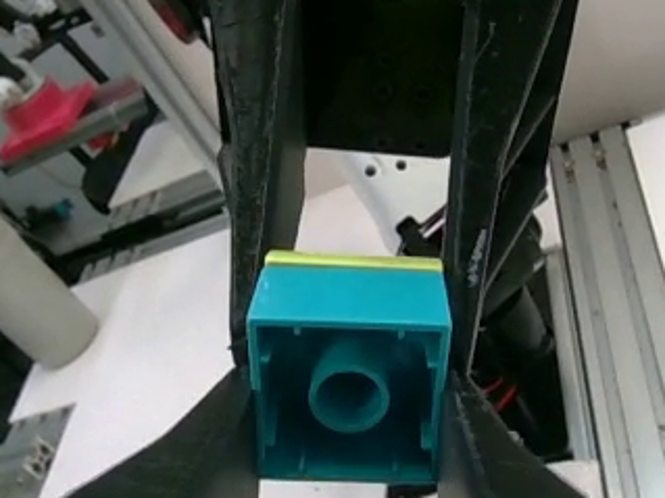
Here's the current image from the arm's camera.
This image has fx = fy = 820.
the spot at (361, 219) / the yellow-green brick at (349, 261) distance ... 66.8 cm
the teal brick at (349, 394) distance from viewpoint ... 13.9 cm
depth at the spot at (134, 355) ... 84.5 cm
the spot at (547, 280) vs the spot at (540, 82) depth delta ... 45.0 cm
extra camera distance the spot at (21, 115) compared to the yellow-green brick at (349, 261) ... 125.8 cm
the spot at (653, 257)-the spot at (361, 219) closer to camera ... the spot at (653, 257)
the teal brick at (349, 394) to the spot at (653, 257) straight line ... 52.3 cm
distance the spot at (21, 115) to the spot at (134, 355) ... 72.2 cm
